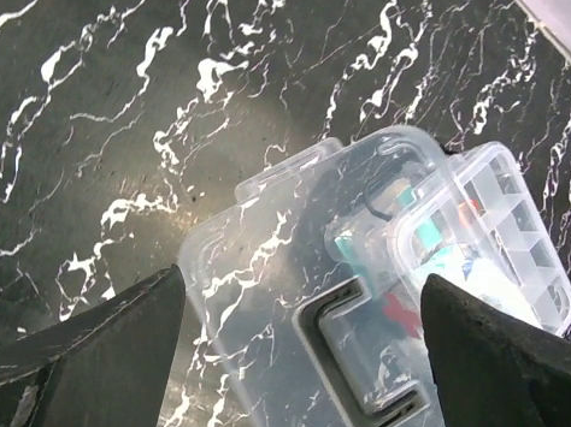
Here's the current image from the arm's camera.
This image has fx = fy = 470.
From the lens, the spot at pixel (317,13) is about 19.2 inches away.
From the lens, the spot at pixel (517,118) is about 24.3 inches away.
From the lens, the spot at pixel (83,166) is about 15.4 inches away.
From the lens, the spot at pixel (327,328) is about 10.2 inches away.
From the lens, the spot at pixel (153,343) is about 4.8 inches away.
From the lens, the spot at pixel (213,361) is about 17.0 inches away.
